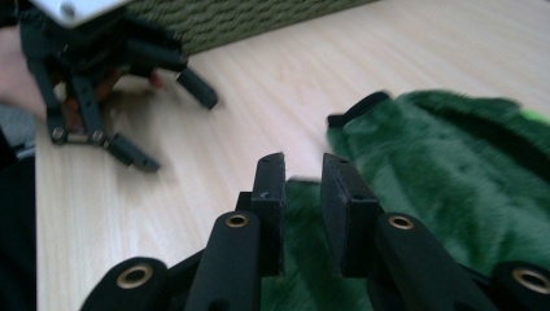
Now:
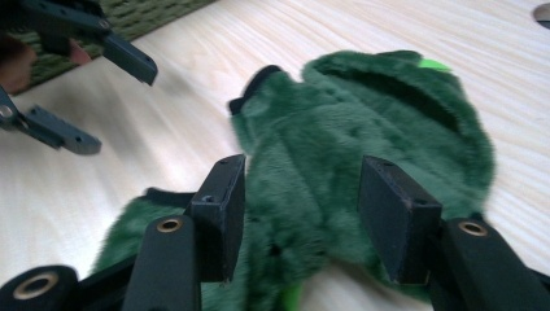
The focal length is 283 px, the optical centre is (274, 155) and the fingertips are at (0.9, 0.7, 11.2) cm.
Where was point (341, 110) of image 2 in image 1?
[452, 146]
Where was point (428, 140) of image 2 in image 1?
[529, 190]
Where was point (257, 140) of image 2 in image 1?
[361, 158]
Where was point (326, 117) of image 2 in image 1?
[438, 150]
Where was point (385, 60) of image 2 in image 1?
[493, 106]
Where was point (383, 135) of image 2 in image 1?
[490, 177]
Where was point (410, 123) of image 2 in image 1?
[505, 169]
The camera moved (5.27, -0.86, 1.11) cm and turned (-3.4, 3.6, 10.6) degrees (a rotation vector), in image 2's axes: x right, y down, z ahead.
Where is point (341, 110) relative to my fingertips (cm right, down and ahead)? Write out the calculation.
In image 1: (452, 146)
Lens distortion: small
Without the rotation = (452, 146) rotated by (3.4, -3.6, -10.6) degrees = (423, 100)
Parallax in x = 423 - 341 = 82 px
Pixels from centre = 423 - 274 = 149 px
Depth = (focal length · move right - pixels from centre · move ahead) / parallax = (283 · 5.27 - 149 · 1.11) / 82 = (1491.41 - 165.39) / 82 = 1326.02 / 82 = 16.2 cm
Right of the camera = (x - centre x) · depth / focal length = (341 - 274) · 16.2 / 283 = 3.8 cm
Down from the camera = (y - centre y) · depth / focal length = (110 - 155) · 16.2 / 283 = -2.6 cm
From the fingertips = (right, down, depth) - fingertips = (3.8, -2.6, 16.2) - (0.9, 0.7, 11.2) = (2.9, -3.3, 5.0) cm
Between the fingers? no
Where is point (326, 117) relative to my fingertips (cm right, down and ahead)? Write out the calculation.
In image 1: (438, 150)
Lens distortion: small
Without the rotation = (438, 150) rotated by (3.4, -3.6, -10.6) degrees = (411, 106)
Parallax in x = 411 - 326 = 85 px
Pixels from centre = 411 - 274 = 137 px
Depth = (focal length · move right - pixels from centre · move ahead) / parallax = (283 · 5.27 - 137 · 1.11) / 85 = (1491.41 - 152.07) / 85 = 1339.34 / 85 = 15.8 cm
Right of the camera = (x - centre x) · depth / focal length = (326 - 274) · 15.8 / 283 = 2.9 cm
Down from the camera = (y - centre y) · depth / focal length = (117 - 155) · 15.8 / 283 = -2.1 cm
From the fingertips = (right, down, depth) - fingertips = (2.9, -2.1, 15.8) - (0.9, 0.7, 11.2) = (2.0, -2.8, 4.6) cm
Between the fingers? no
